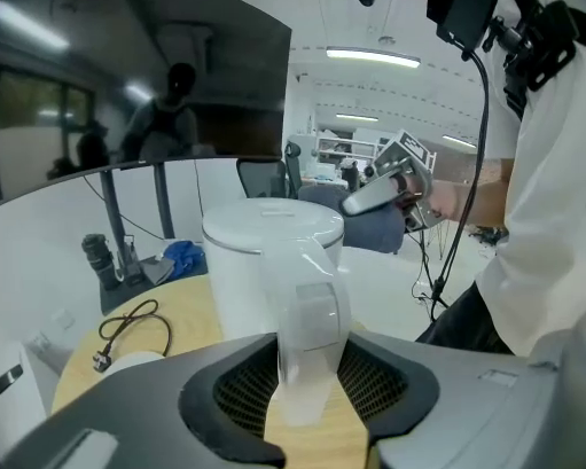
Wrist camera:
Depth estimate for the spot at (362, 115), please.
3.835 meters
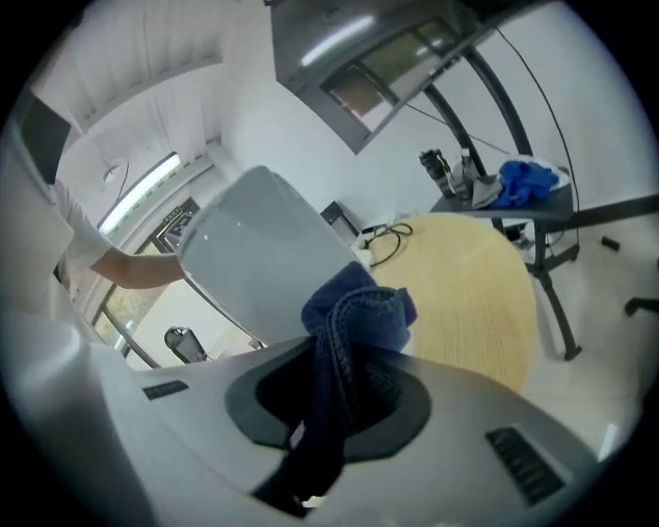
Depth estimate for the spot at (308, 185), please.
1.523 meters
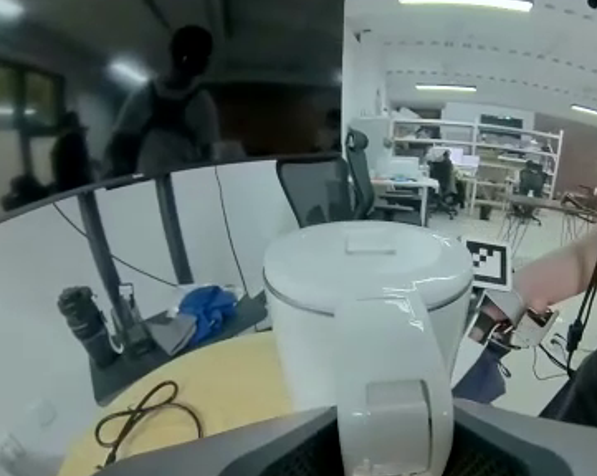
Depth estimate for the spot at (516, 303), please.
0.188 meters
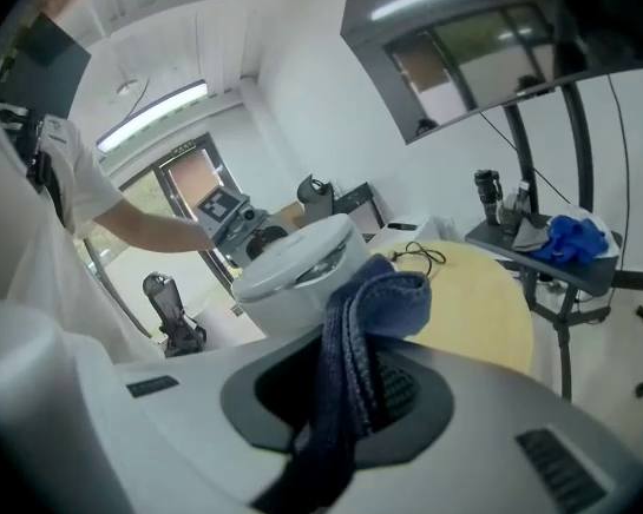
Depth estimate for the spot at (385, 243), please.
1.089 meters
